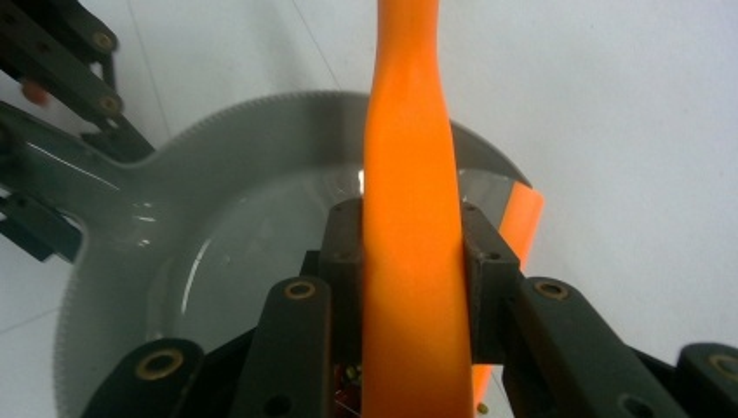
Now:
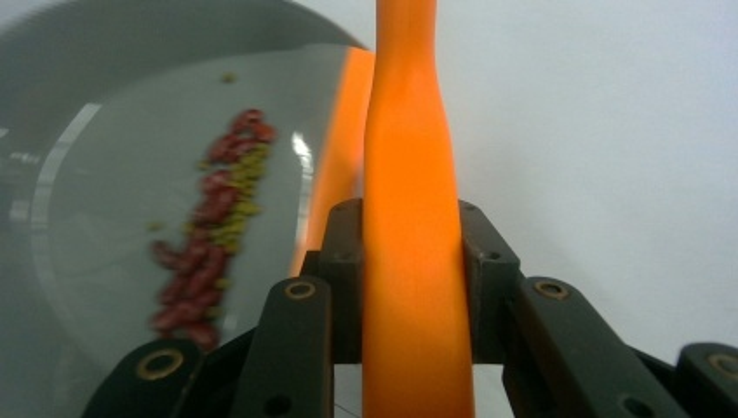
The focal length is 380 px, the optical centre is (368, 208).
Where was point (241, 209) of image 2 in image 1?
hidden
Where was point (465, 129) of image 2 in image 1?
[624, 305]
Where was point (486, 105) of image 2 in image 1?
[651, 281]
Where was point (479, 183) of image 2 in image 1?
hidden
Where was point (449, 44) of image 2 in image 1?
[617, 197]
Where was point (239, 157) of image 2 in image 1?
hidden
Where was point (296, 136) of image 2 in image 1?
hidden
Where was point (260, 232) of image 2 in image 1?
hidden
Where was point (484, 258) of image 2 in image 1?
on the gripper
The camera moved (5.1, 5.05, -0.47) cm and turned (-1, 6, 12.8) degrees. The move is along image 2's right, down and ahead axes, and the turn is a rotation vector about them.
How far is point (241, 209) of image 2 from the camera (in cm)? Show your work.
Match in image 1: hidden, so can't triangulate
Estimated depth ≈ 15.9 cm
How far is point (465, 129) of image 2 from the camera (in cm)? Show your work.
Match in image 1: (624, 305)
Lens distortion: small
Without the rotation = (624, 305) rotated by (1, -6, -12.8) degrees = (582, 241)
Disparity in x = 582 − 465 = 117 px
Pixels from centre = 582 − 368 = 214 px
Depth = (focal length × move right − pixels from centre × move ahead) ÷ disparity = (380 × 5.1 − 214 × (-0.47)) ÷ 117 = (1938 − (-100.58)) ÷ 117 = 2038.58 ÷ 117 = 17.4 cm
